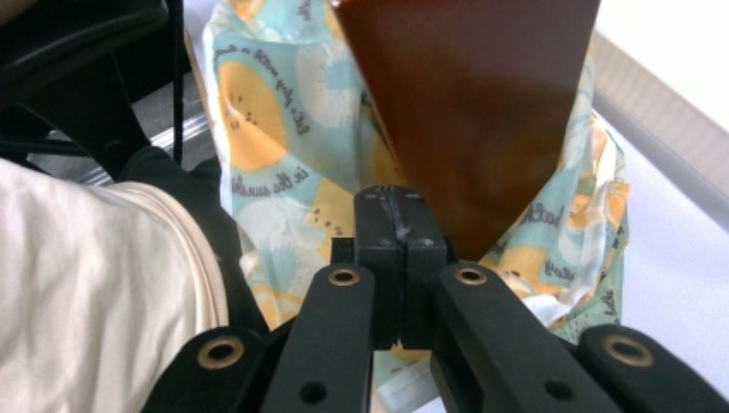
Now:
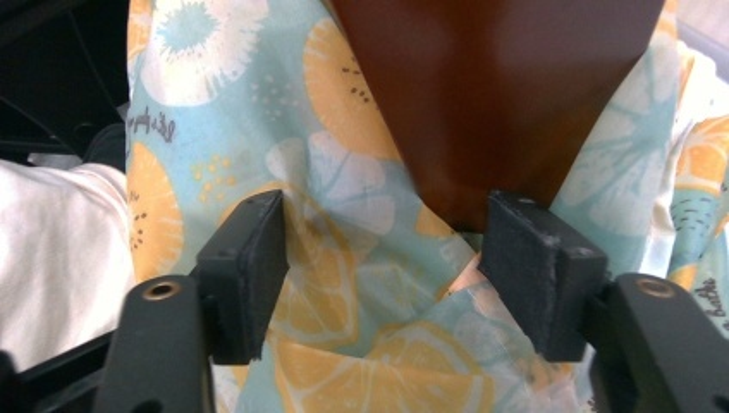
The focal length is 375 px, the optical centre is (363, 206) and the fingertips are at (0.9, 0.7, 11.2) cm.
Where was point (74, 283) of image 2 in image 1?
[147, 284]
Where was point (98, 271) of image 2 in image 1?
[162, 275]
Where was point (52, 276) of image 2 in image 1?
[133, 279]
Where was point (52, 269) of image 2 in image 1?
[133, 274]
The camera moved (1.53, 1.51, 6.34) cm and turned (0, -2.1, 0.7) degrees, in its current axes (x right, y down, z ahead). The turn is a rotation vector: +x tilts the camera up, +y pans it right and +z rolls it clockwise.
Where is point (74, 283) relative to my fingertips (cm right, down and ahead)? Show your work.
In image 1: (147, 284)
Lens distortion: small
Without the rotation = (147, 284) rotated by (0, 2.1, -0.7) degrees = (166, 285)
Shift in x = 166 - 74 = 92 px
Pixels from centre = 166 - 363 = -197 px
Depth = (focal length * move right - pixels from centre * move ahead) / shift = (375 * 1.53 - (-197) * 6.34) / 92 = (573.75 - (-1248.98)) / 92 = 1822.73 / 92 = 19.8 cm
Right of the camera = (x - centre x) * depth / focal length = (74 - 363) * 19.8 / 375 = -15.3 cm
Down from the camera = (y - centre y) * depth / focal length = (283 - 206) * 19.8 / 375 = 4.1 cm
From the fingertips = (right, down, depth) - fingertips = (-15.3, 4.1, 19.8) - (0.9, 0.7, 11.2) = (-16.2, 3.4, 8.6) cm
If I closed now, would that point be between the fingertips? no
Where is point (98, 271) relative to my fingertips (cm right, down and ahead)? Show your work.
In image 1: (162, 275)
Lens distortion: small
Without the rotation = (162, 275) rotated by (0, 2.1, -0.7) degrees = (180, 276)
Shift in x = 180 - 98 = 82 px
Pixels from centre = 180 - 363 = -183 px
Depth = (focal length * move right - pixels from centre * move ahead) / shift = (375 * 1.53 - (-183) * 6.34) / 82 = (573.75 - (-1160.22)) / 82 = 1733.97 / 82 = 21.1 cm
Right of the camera ≈ -15.1 cm
Down from the camera ≈ 3.7 cm
From the fingertips = (right, down, depth) - fingertips = (-15.1, 3.7, 21.1) - (0.9, 0.7, 11.2) = (-16.0, 3.0, 9.9) cm
If I closed now, would that point be between the fingertips? no
